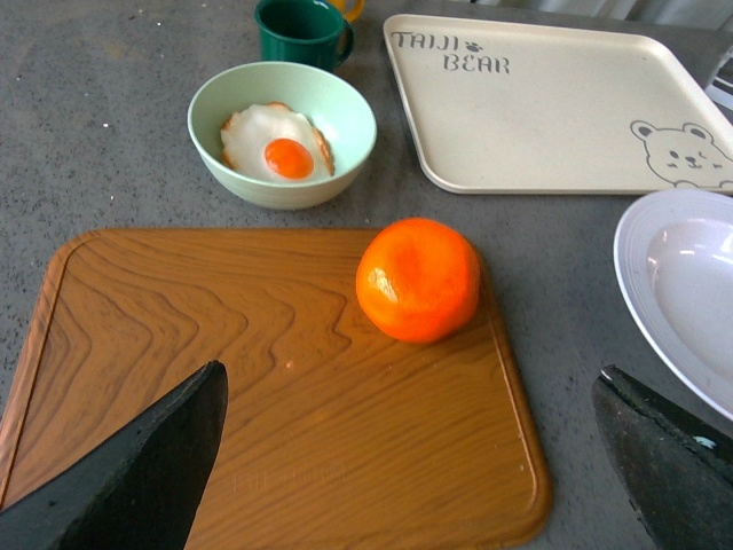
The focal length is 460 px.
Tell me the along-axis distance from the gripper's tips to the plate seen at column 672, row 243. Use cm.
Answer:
25.8cm forward.
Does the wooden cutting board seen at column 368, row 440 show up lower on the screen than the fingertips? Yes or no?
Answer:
Yes.
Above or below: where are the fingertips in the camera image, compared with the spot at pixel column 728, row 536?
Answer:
In the camera image, the fingertips are above the spot at pixel column 728, row 536.
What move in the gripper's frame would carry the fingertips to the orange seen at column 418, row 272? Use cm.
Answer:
Shift 2.0cm to the right, 5.2cm down and 14.2cm forward.
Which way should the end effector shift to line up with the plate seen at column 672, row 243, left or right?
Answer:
For the plate seen at column 672, row 243, it's right.
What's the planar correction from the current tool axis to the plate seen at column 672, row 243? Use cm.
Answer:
The sideways and vertical offset from the gripper's axis to the plate seen at column 672, row 243 is 24.3cm to the right and 8.9cm down.
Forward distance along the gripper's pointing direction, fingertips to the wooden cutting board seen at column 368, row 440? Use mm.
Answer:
Still 98mm.
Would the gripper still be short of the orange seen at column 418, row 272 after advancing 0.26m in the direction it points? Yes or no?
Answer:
No.
